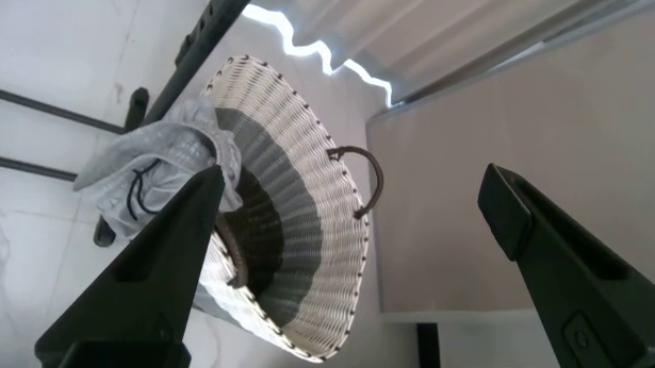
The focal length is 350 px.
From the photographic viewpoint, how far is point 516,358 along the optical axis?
3.376 ft

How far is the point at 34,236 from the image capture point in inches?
26.77

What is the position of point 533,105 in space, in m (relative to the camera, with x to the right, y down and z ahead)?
(0.619, -0.236, 1.037)

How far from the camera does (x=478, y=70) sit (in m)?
1.320

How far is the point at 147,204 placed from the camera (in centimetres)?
47.0

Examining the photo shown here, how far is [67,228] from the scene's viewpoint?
717mm

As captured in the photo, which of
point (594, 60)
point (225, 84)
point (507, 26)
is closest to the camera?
point (225, 84)

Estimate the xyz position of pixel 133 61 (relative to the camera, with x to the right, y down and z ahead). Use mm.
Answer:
(-504, -320, 889)

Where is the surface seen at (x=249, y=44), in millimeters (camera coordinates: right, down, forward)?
(-263, -472, 1160)

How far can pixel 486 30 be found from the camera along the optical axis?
126.3 centimetres

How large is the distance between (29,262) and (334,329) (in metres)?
0.607

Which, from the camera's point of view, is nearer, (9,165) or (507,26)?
(9,165)

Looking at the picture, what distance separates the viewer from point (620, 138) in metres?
0.877

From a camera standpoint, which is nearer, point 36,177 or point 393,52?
point 36,177

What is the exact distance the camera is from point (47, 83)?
0.752 meters

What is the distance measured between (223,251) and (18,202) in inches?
20.31

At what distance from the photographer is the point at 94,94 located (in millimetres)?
809

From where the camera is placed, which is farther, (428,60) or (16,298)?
(428,60)

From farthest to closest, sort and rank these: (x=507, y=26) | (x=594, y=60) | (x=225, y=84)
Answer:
(x=507, y=26), (x=594, y=60), (x=225, y=84)

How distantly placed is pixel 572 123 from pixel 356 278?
783mm

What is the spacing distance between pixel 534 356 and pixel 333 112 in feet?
3.385

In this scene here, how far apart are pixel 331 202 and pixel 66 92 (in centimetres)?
65.0

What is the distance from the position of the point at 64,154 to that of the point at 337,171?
0.597 meters
